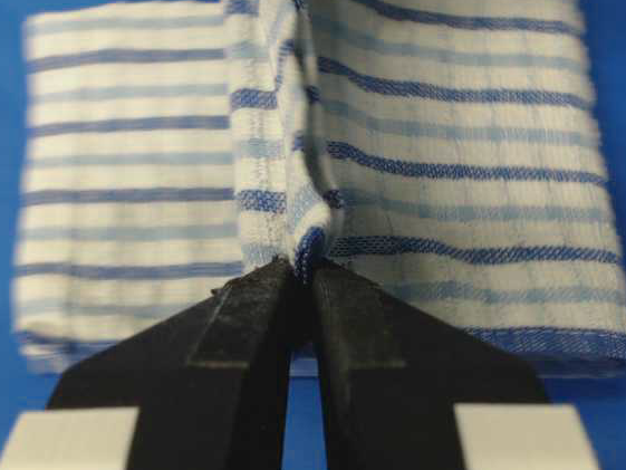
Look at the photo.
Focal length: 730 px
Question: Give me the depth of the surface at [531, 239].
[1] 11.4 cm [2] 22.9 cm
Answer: 2

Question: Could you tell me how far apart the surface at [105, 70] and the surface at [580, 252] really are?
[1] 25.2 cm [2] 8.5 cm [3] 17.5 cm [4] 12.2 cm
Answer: 3

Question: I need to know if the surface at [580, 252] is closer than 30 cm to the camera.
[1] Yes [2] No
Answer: 1

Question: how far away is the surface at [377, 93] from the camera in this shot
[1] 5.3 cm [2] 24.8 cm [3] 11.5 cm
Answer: 2

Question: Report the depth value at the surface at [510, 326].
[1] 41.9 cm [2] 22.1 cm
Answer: 2

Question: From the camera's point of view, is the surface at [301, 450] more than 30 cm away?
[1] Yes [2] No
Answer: 2

